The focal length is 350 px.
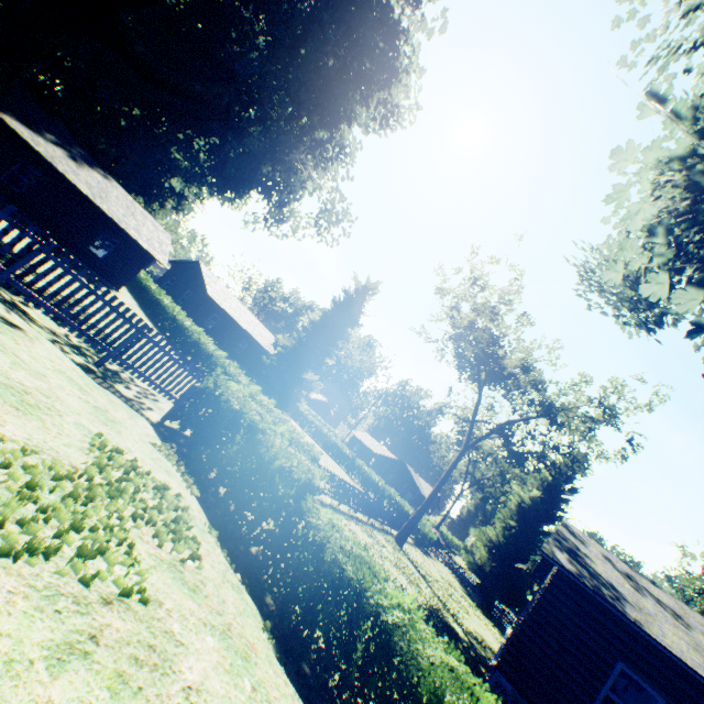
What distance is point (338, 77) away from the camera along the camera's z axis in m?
16.0

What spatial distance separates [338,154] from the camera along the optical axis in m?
17.1

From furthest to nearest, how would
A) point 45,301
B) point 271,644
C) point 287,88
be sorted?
1. point 287,88
2. point 45,301
3. point 271,644

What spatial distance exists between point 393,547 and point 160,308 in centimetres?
2408

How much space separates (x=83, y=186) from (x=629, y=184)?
26936mm

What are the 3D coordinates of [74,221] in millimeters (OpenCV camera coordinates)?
(-17483, -8205, 22156)

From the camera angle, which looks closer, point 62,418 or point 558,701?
point 62,418

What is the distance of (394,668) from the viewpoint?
4852 mm

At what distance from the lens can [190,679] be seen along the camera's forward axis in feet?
6.92

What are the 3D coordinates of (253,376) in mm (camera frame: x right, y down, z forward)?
(-12411, 3120, 44375)

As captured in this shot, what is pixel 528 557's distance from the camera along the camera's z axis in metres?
30.2

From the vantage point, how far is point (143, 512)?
3533 mm

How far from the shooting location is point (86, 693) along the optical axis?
5.29ft

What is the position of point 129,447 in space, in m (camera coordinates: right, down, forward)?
(-3.14, 1.34, 4.96)

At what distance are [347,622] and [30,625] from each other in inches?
196

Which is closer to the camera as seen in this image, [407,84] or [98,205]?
[407,84]

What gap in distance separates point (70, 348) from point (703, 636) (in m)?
19.3

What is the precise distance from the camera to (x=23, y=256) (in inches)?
265

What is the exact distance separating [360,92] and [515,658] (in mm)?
21931

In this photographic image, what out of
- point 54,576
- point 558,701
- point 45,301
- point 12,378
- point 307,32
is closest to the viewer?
point 54,576

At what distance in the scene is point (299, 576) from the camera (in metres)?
6.14

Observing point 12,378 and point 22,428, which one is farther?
point 12,378

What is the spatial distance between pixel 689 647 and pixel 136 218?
1348 inches
